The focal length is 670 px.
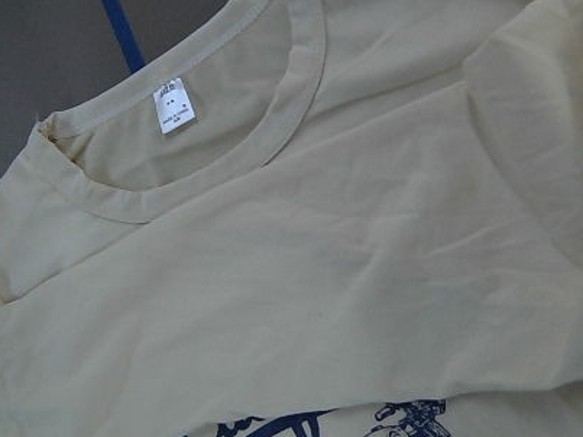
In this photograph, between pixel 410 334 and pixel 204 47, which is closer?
pixel 410 334

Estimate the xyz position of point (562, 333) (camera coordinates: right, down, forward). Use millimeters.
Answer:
(111, 47, 281)

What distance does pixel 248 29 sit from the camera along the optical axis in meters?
0.34

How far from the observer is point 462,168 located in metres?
0.30

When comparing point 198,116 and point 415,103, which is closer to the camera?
point 415,103

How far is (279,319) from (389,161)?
0.09 meters

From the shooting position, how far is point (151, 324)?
36.0cm

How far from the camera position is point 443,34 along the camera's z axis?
0.994 feet

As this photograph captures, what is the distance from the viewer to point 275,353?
0.33 meters

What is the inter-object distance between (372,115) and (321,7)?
0.06 m

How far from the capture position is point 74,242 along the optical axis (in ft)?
1.24

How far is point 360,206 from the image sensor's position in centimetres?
31.7

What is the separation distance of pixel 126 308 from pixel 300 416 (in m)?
0.11

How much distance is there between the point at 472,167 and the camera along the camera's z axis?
0.978 feet

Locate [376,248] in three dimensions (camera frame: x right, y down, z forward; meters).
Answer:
(0.040, 0.014, 0.314)

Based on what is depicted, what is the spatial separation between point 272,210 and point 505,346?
4.89 inches

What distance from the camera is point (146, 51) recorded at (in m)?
0.36

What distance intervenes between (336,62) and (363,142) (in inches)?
1.62

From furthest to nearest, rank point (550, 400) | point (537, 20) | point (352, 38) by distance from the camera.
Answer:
1. point (352, 38)
2. point (550, 400)
3. point (537, 20)

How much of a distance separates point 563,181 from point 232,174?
0.16m

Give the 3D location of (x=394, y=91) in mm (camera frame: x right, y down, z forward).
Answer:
(47, -59, 312)

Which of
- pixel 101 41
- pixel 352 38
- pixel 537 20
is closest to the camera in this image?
pixel 537 20
